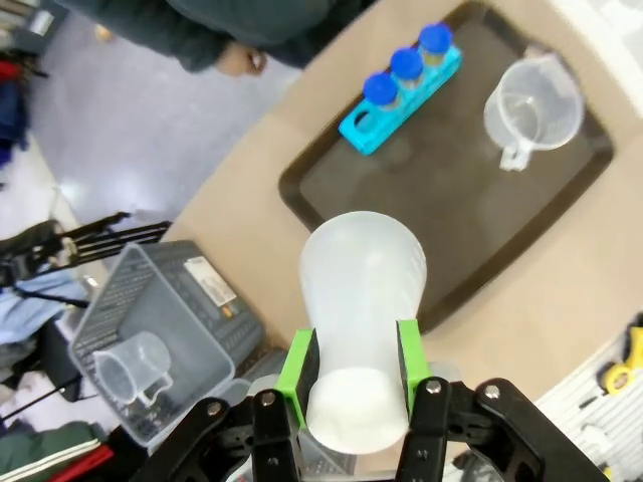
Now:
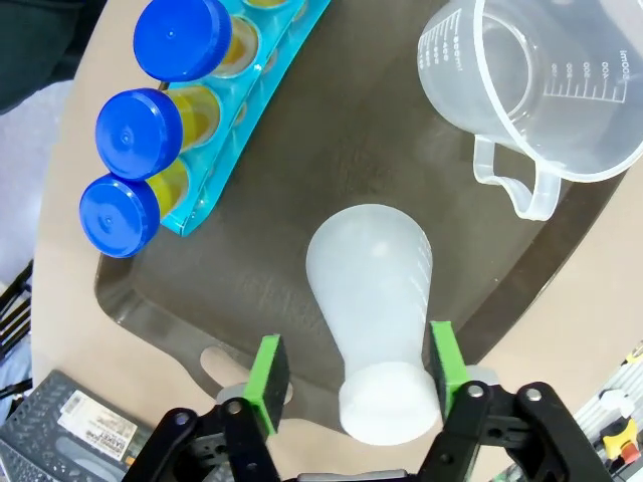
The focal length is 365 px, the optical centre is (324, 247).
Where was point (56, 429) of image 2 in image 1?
[181, 267]
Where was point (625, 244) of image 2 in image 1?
[594, 246]
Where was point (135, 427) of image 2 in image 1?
[234, 295]
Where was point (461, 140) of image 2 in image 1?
[499, 151]
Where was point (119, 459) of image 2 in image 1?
[218, 305]
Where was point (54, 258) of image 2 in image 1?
[247, 157]
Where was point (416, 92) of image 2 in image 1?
[481, 125]
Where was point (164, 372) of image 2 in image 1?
[285, 253]
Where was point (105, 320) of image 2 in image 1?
[263, 206]
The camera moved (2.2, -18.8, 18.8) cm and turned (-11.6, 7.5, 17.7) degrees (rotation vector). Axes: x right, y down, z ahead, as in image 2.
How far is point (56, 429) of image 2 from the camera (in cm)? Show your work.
Match in image 1: (181, 267)
Lens distortion: too large to triangulate
Depth by eye: about 27.2 cm
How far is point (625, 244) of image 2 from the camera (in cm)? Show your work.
Match in image 1: (594, 246)
Lens distortion: too large to triangulate
Depth by eye: about 24.4 cm
